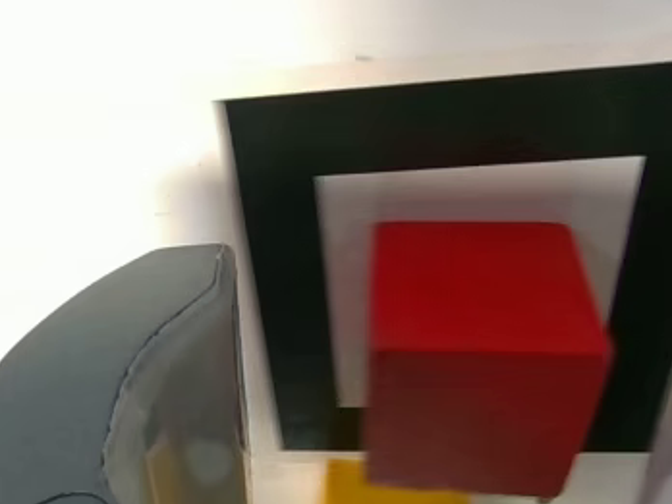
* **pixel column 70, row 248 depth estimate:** 17.1 cm
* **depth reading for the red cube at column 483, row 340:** 13.6 cm
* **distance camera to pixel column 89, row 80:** 14.6 cm
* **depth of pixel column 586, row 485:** 21.4 cm
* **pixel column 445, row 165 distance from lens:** 15.6 cm
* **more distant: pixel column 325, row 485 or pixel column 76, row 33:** Pixel column 325, row 485
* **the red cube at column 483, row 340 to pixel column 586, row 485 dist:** 10.2 cm
